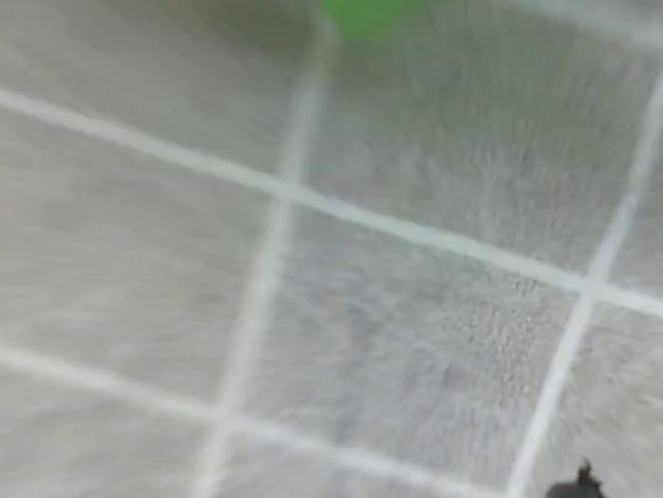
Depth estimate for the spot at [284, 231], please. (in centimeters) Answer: ~17 centimeters
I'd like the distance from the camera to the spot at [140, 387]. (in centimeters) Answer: ~18 centimeters
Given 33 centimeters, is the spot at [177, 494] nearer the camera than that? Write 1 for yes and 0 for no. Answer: 1
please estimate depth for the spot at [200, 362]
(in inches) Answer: ~7 inches
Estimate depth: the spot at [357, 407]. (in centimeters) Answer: ~17 centimeters
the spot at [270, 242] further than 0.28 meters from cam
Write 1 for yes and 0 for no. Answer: 0
